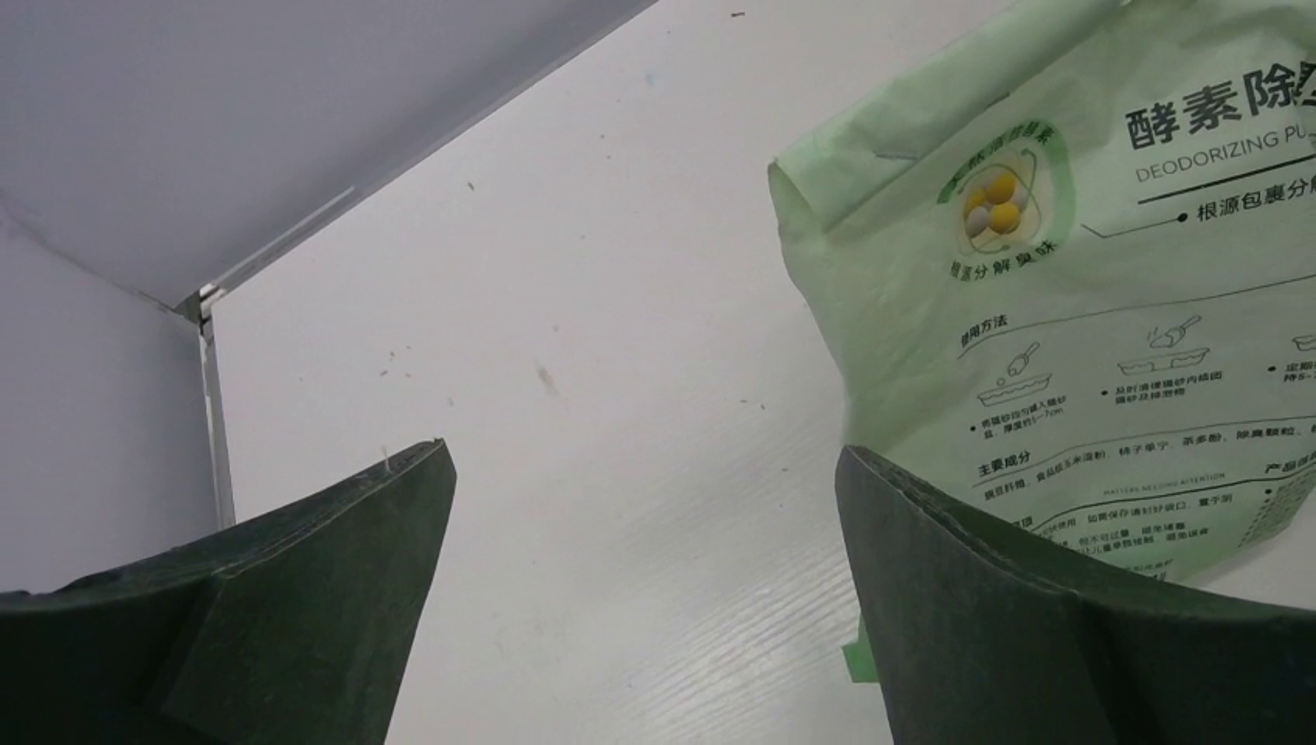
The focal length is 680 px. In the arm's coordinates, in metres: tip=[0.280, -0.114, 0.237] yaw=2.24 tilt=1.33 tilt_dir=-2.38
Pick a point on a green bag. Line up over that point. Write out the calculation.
Green bag: at (1048, 208)
Going straight down, the gripper lands at: (810, 588)
Gap right in the image ≈ 0.104 m
Gap up in the image ≈ 0.081 m
Image right, in the arm's axes = (cos(yaw), sin(yaw)) = (cos(2.24), sin(2.24)) = (-0.620, 0.784)
Image up, in the arm's axes = (-sin(yaw), cos(yaw)) = (-0.784, -0.620)
Move = gap right × image right + gap up × image up = 0.104 × (-0.620, 0.784) + 0.081 × (-0.784, -0.620) = (-0.128, 0.031) m
New position = tip + move = (0.280, -0.114) + (-0.128, 0.031) = (0.152, -0.083) m
Length of the move = √((-0.128)² + 0.031²) = 0.132 m
Already lined up (within 0.02 m)? 0.132 ≥ 0.02, so no
